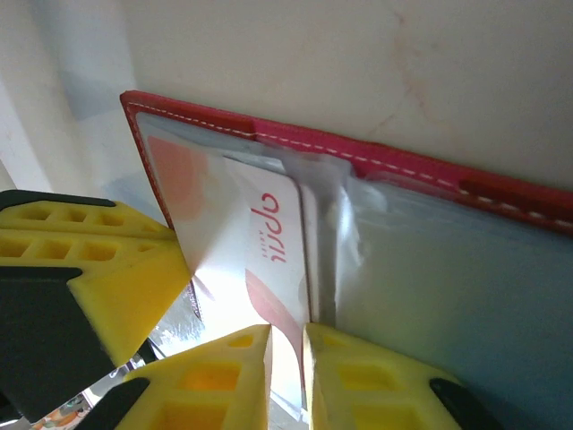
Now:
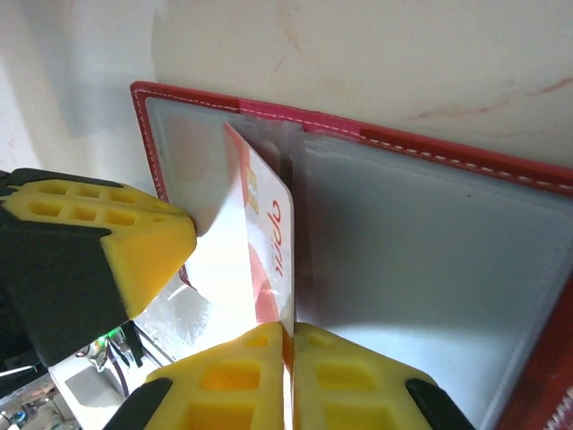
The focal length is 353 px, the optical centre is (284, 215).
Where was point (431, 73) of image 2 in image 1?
out of view
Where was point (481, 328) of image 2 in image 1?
out of view
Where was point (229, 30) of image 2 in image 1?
[294, 61]
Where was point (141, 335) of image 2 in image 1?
[154, 347]
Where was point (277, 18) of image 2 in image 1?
[392, 55]
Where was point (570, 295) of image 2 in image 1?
out of view
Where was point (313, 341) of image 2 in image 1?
on the gripper
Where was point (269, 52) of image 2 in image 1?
[366, 106]
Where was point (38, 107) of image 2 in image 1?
[30, 105]
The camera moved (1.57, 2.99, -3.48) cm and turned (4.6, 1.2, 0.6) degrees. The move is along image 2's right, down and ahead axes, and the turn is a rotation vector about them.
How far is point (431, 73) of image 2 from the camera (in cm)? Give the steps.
Match in image 1: out of view, so can't triangulate
Estimated depth ~ 6.8 cm
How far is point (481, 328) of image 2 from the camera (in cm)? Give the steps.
Match in image 1: out of view, so can't triangulate
Estimated depth ~ 7.7 cm
